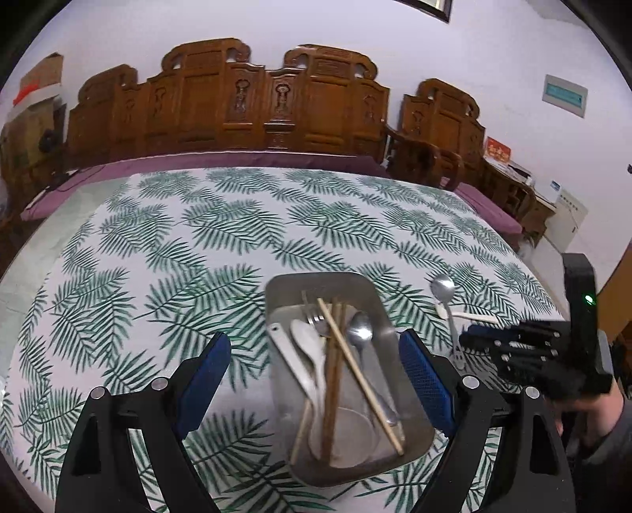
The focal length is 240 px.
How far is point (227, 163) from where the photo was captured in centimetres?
95.1

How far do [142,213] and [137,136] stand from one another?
106.6 cm

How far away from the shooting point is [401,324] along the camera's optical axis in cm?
29.6

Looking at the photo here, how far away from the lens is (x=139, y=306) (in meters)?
0.251

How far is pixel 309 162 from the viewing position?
3.462ft

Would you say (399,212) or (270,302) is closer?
(270,302)

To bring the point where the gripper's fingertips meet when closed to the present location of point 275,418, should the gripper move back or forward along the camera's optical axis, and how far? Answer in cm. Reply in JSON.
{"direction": "forward", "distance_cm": 6.2}

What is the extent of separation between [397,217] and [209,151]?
3.381 ft

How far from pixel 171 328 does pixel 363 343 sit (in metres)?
0.224

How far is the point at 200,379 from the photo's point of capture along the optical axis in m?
0.082

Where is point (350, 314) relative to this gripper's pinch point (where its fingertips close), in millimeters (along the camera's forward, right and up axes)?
(164, 43, -23)

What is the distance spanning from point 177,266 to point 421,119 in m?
1.517

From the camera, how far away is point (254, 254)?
35.8cm

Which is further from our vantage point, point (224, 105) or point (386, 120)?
point (386, 120)

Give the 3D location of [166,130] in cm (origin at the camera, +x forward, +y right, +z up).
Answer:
(98.6, -81.6, 75.6)

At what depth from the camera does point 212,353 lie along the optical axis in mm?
97

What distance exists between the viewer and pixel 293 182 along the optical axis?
22.94 inches

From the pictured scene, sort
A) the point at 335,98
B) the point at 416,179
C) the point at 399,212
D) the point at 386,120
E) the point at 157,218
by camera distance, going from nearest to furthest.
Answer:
the point at 157,218 → the point at 399,212 → the point at 416,179 → the point at 335,98 → the point at 386,120

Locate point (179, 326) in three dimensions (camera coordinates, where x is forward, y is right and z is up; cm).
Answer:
(24.6, -15.8, -6.8)

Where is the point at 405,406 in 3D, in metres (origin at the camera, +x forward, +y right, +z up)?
(0.197, 0.087, -0.134)

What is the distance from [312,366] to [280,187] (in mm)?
437

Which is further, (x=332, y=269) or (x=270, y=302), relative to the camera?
(x=332, y=269)

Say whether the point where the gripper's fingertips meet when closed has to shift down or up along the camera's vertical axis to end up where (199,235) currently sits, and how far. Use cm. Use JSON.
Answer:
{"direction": "up", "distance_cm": 9.0}

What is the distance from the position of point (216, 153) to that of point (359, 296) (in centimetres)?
112.1

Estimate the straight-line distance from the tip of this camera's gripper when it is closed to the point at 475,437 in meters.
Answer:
0.098

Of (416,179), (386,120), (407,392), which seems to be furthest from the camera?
(386,120)

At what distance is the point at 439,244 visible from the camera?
0.467 metres
